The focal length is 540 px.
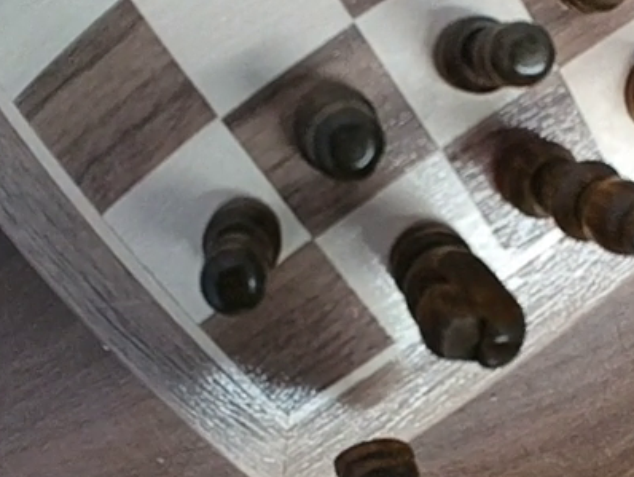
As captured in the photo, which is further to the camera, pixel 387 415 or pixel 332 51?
pixel 387 415

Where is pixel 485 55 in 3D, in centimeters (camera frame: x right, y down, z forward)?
(2.5, -2.9, 7.7)

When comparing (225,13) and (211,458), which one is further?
(211,458)

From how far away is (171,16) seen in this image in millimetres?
91

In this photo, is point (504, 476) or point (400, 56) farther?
point (504, 476)

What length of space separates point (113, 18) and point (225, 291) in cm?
5.5

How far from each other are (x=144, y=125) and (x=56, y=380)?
87 millimetres

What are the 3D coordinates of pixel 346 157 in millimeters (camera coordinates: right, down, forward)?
(4, -11, 75)

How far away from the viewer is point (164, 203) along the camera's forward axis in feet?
0.335

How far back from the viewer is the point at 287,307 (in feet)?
0.363

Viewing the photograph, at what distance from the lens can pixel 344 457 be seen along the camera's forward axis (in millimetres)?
97

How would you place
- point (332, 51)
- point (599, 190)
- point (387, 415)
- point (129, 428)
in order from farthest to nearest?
point (129, 428) > point (387, 415) > point (332, 51) > point (599, 190)

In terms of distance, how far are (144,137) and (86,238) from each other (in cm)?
2.4

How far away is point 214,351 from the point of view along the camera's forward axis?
0.113m

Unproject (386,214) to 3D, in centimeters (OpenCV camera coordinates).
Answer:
(1.4, -0.5, 10.6)

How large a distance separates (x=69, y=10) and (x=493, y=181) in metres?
0.091

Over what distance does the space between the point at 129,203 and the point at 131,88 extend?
22mm

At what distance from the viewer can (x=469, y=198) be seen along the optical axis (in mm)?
106

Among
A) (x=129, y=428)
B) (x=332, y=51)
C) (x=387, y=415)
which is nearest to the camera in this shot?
(x=332, y=51)

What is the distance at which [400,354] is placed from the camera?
116 millimetres

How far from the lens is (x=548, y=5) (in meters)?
0.094

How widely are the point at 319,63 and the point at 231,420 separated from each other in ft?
0.262

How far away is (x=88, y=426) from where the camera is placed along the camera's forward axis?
0.146 meters
